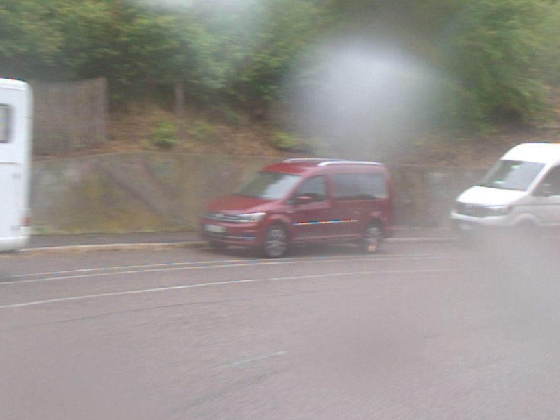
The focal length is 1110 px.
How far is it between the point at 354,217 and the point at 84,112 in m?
6.37

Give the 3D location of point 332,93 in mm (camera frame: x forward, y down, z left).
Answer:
(30046, -3004, -1425)

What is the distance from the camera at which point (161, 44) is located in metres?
26.0

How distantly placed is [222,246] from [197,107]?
600 centimetres

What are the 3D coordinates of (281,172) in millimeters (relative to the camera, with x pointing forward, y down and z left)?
(22787, -740, -31)

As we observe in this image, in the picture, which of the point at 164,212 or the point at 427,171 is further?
the point at 427,171

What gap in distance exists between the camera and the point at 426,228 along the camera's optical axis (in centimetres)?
3016

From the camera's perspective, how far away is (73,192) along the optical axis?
23.5 m

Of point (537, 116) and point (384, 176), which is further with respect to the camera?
point (537, 116)

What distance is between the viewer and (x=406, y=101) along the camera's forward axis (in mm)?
33030

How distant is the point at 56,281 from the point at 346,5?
17.0m

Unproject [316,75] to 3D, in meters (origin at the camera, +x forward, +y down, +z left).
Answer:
(32.16, -3.71, -1.05)

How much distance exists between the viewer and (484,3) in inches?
1194

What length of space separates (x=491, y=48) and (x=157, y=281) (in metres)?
16.8

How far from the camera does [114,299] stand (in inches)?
574

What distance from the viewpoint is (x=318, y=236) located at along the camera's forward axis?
74.0 feet

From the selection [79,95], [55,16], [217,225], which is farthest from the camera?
[55,16]

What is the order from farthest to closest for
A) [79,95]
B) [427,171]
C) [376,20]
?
[376,20] → [427,171] → [79,95]

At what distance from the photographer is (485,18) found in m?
31.6

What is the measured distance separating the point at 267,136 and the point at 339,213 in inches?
236

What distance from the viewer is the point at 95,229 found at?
2377 cm

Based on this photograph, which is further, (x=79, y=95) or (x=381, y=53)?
(x=381, y=53)

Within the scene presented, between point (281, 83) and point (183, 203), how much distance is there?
6.79 m
